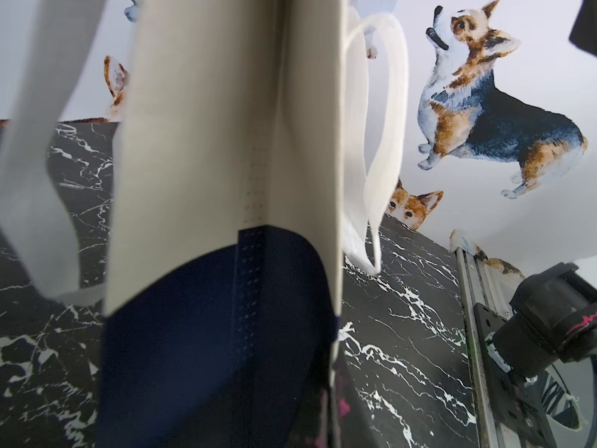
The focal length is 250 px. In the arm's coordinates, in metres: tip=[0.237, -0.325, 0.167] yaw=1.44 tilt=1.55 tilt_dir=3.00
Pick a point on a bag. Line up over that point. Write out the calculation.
Bag: at (236, 252)
Going straight down, the gripper lands: below the picture
Offset right in the picture ≈ -0.045 m
Offset up in the picture ≈ 0.015 m
Picture right, in the arm's axes = (cos(yaw), sin(yaw)) = (cos(1.44), sin(1.44)) = (0.130, 0.991)
Picture up, in the arm's axes = (-sin(yaw), cos(yaw)) = (-0.991, 0.130)
Move = offset right × picture right + offset up × picture up = -0.045 × (0.130, 0.991) + 0.015 × (-0.991, 0.130) = (-0.021, -0.043) m
New position = tip + move = (0.237, -0.325) + (-0.021, -0.043) = (0.216, -0.368) m
Distance to move = √((-0.021)² + (-0.043)²) = 0.048 m
Already lined up (within 0.02 m)? 0.048 ≥ 0.02, so no
